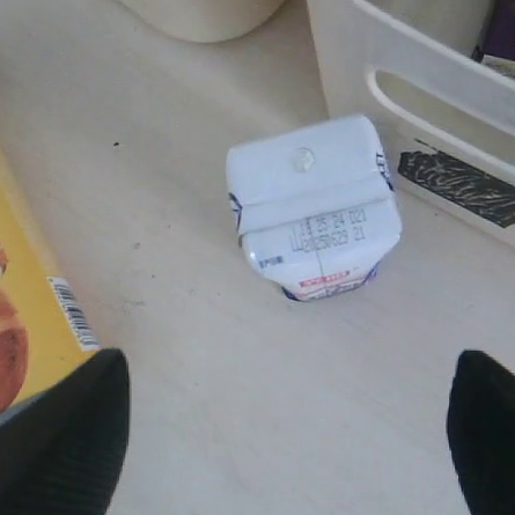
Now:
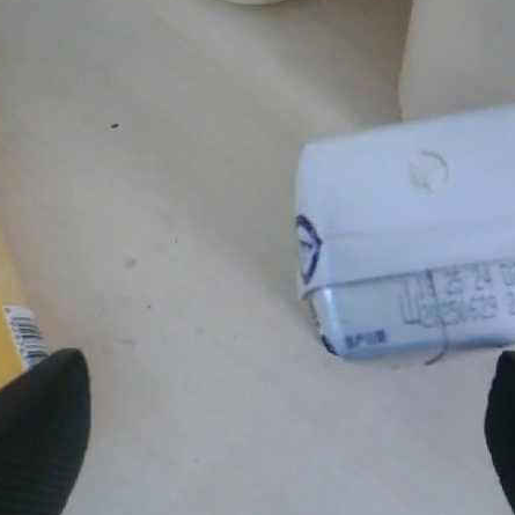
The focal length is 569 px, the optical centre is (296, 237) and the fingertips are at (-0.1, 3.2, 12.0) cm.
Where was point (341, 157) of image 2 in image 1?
[251, 155]
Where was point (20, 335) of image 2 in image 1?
[61, 296]
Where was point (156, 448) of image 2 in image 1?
[169, 377]
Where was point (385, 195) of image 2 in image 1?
[278, 175]
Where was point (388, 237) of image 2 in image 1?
[281, 200]
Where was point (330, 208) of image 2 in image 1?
[245, 187]
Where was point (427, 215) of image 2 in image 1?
[304, 186]
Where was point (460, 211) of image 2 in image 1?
[323, 181]
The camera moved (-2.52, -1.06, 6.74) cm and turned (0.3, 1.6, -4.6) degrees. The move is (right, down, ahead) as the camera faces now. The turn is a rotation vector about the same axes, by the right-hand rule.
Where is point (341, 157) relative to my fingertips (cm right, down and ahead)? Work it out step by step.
In image 1: (251, 155)
Lens distortion: small
Without the rotation = (251, 155) rotated by (-0.3, -1.6, 4.6) degrees = (242, 154)
Disparity in x = 242 - 341 = -99 px
Pixels from centre = 242 - 296 = -54 px
Depth = (focal length * move right - pixels from centre * move ahead) / disparity = (569 * (-2.52) - (-54) * 6.74) / (-99) = (-1433.88 - (-363.96)) / (-99) = -1069.92 / (-99) = 10.8 cm
Right of the camera = (x - centre x) * depth / focal length = (341 - 296) * 10.8 / 569 = 0.9 cm
Down from the camera = (y - centre y) * depth / focal length = (157 - 237) * 10.8 / 569 = -1.5 cm
Offset = (right, down, depth) - fingertips = (0.9, -1.5, 10.8) - (-0.1, 3.2, 12.0) = (1.0, -4.7, -1.2) cm
Between the fingers? no
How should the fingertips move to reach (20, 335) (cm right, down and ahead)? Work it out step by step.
In image 1: (61, 296)
Lens distortion: small
Without the rotation = (61, 296) rotated by (-0.3, -1.6, 4.6) degrees = (38, 280)
Disparity in y = 280 - 335 = -55 px
Pixels from centre = 280 - 237 = 43 px
Depth = (focal length * move down - pixels from centre * move ahead) / disparity = (569 * (-1.06) - 43 * 6.74) / (-55) = (-603.14 - 289.82) / (-55) = -892.96 / (-55) = 16.2 cm
Right of the camera = (x - centre x) * depth / focal length = (20 - 296) * 16.2 / 569 = -7.9 cm
Down from the camera = (y - centre y) * depth / focal length = (335 - 237) * 16.2 / 569 = 2.8 cm
Offset = (right, down, depth) - fingertips = (-7.9, 2.8, 16.2) - (-0.1, 3.2, 12.0) = (-7.8, -0.4, 4.2) cm
Between the fingers? no
